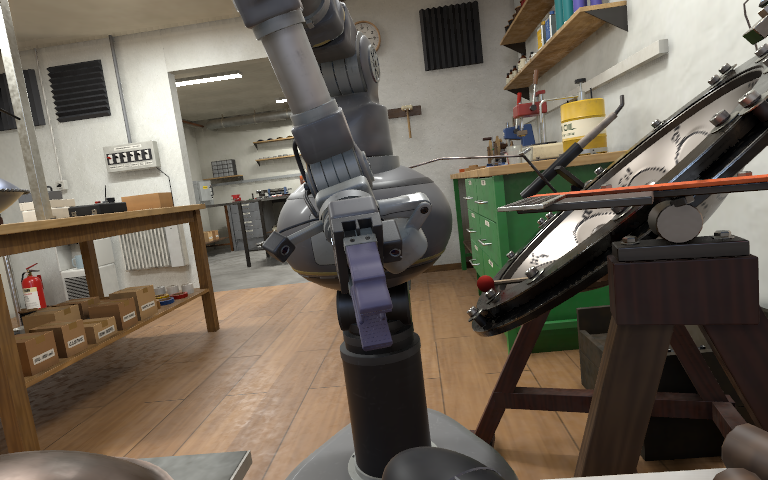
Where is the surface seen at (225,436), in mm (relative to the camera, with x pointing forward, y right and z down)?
(1641, -579, 718)

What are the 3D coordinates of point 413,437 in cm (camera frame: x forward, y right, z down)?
(86.6, 5.7, 38.1)

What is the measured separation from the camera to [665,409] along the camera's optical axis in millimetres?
1171

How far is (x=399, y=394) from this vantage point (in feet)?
2.776

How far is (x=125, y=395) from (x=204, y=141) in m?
7.170

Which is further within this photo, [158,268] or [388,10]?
[158,268]

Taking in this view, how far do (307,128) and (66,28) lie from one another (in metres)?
4.462

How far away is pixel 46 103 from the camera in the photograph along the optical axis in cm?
415.5

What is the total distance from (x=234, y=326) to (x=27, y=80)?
3.212 m

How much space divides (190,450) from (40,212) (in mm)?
1491

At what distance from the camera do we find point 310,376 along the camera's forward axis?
208.9 cm

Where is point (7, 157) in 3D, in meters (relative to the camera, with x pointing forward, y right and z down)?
(4.263, -3.574, -0.783)

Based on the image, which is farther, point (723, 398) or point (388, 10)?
point (388, 10)

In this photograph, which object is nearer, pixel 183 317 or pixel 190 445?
pixel 190 445

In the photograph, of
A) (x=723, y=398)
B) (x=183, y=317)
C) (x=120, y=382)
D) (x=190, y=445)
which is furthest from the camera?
(x=183, y=317)

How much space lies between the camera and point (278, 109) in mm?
8286

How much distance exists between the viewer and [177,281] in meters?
4.306

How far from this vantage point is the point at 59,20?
3601 millimetres

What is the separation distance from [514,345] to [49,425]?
6.433 feet

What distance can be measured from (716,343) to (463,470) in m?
0.347

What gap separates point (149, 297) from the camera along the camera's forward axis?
94.02 inches

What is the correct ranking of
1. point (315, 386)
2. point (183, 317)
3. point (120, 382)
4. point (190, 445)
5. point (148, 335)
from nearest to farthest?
point (190, 445) → point (315, 386) → point (120, 382) → point (148, 335) → point (183, 317)

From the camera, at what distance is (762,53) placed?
0.676 metres
